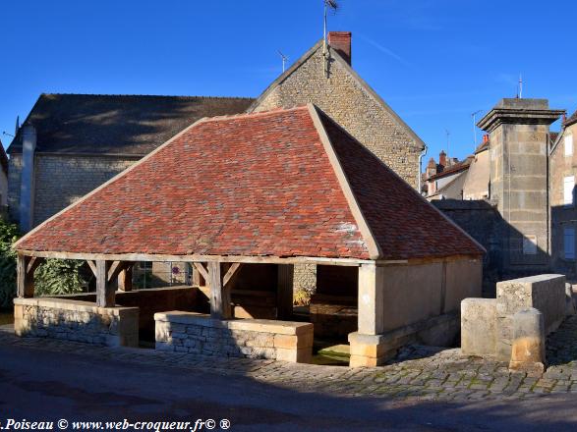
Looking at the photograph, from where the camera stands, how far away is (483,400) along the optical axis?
6053 millimetres

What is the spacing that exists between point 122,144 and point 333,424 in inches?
684

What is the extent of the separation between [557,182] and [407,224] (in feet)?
63.8

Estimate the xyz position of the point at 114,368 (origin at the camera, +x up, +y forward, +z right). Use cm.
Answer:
(-219, 825, -250)

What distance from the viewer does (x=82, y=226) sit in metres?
11.3

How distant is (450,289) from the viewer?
10787 millimetres

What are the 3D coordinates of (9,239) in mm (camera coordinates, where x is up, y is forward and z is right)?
(-739, 18477, -8938)

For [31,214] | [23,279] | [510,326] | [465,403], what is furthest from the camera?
[31,214]

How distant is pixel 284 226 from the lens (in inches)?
354

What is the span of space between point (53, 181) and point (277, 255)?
14564 mm

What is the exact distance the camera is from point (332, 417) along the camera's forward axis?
18.1ft

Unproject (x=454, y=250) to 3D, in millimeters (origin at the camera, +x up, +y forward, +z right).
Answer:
(-642, 10475, 3056)

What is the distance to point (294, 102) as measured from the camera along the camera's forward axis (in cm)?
1886

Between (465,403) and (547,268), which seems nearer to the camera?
(465,403)

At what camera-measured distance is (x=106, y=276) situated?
33.9 ft

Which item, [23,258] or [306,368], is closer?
[306,368]

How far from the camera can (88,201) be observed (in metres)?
12.2

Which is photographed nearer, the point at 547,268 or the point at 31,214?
the point at 547,268

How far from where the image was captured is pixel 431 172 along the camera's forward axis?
3978 centimetres

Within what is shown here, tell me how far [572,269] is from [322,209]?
19.7 meters

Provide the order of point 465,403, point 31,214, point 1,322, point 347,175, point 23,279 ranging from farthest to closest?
point 31,214 > point 1,322 > point 23,279 > point 347,175 > point 465,403

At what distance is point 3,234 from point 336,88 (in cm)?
1182

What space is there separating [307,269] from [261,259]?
1000 centimetres
